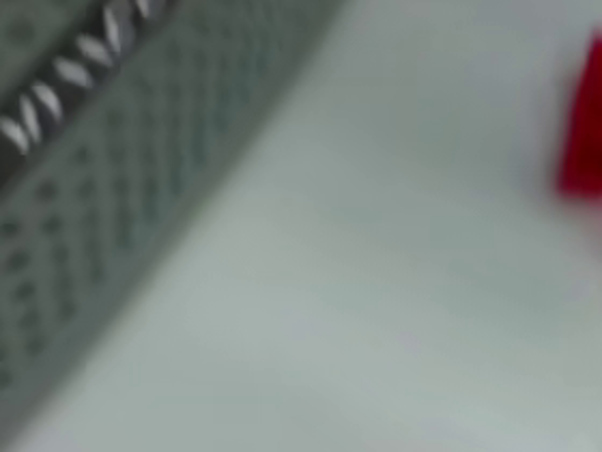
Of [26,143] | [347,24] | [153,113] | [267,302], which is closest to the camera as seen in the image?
[26,143]

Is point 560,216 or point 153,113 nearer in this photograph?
point 153,113

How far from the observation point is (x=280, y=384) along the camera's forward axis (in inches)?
12.15

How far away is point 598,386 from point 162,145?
122 millimetres

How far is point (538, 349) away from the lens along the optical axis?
1.052 feet

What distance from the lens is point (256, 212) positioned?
33.8 cm

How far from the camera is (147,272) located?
31.3cm

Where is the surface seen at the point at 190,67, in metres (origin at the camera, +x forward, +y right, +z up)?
(0.272, -0.023, 0.032)

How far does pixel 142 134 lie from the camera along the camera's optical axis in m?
0.27

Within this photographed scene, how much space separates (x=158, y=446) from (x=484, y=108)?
13.7 centimetres

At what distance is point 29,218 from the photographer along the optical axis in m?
0.24

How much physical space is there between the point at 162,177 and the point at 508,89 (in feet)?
0.41

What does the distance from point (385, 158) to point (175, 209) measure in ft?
0.24

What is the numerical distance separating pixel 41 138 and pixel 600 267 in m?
0.17

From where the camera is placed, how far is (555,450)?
304mm

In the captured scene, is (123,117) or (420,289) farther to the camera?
(420,289)

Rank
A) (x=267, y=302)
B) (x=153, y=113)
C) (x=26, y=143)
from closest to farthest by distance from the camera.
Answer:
(x=26, y=143) → (x=153, y=113) → (x=267, y=302)

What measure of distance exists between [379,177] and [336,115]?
0.077 ft

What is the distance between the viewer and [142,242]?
29.3cm

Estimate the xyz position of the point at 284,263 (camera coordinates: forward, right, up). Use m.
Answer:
(0.329, -0.004, -0.009)

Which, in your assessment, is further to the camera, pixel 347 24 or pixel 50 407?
pixel 347 24

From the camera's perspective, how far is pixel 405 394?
12.19 inches

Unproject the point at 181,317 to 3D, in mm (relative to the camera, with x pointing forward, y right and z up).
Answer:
(317, -29, -22)
